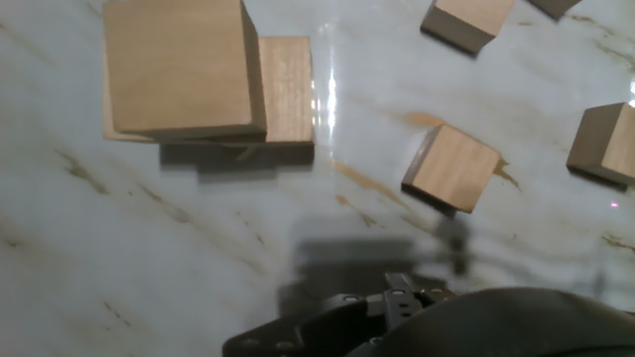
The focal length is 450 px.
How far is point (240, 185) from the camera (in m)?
0.37
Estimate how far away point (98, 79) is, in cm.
37.0
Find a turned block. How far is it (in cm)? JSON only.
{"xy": [466, 21], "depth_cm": 32.2}
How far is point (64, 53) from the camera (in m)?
0.37
